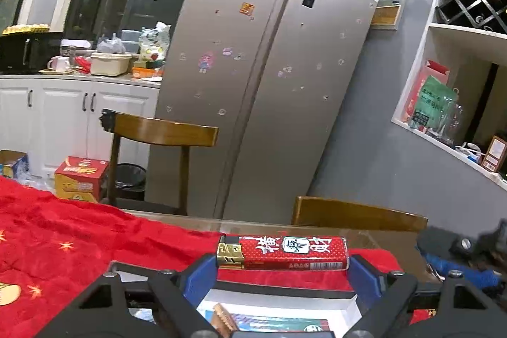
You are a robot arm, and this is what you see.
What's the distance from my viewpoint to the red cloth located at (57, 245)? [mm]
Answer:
approximately 268 millimetres
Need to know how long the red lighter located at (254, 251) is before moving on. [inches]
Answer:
approximately 2.8 inches
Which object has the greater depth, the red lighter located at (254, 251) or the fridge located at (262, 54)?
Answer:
the fridge
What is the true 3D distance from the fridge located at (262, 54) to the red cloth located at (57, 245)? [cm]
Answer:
approximately 115.3 centimetres
